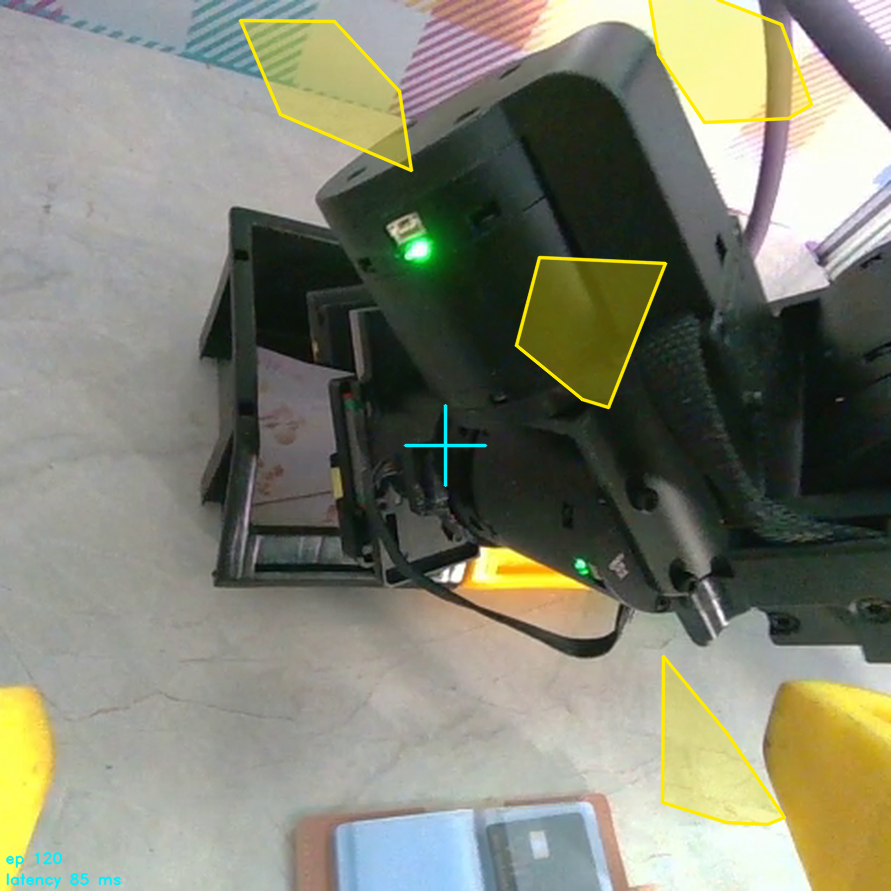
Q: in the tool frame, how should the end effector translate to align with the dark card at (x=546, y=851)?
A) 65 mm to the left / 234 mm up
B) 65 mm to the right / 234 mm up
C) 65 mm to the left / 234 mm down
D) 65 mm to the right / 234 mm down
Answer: D
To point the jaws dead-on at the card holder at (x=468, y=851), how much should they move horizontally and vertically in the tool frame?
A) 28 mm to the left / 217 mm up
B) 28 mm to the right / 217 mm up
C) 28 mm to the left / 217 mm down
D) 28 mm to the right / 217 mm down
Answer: D
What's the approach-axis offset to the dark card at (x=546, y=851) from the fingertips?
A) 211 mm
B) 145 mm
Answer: B
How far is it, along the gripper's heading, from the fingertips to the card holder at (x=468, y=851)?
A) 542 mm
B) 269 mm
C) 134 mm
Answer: C
